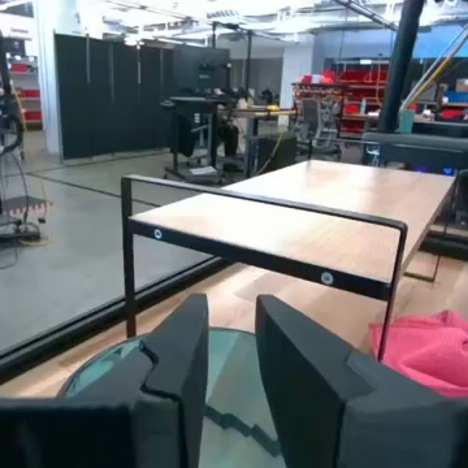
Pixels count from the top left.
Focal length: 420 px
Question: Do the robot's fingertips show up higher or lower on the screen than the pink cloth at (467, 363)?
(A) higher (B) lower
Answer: (A)

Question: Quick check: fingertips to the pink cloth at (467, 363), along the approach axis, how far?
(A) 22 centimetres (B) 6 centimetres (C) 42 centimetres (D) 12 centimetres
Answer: (A)

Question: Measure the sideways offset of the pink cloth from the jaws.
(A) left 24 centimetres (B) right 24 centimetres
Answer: (B)

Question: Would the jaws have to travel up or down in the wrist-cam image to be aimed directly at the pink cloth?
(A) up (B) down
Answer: (B)

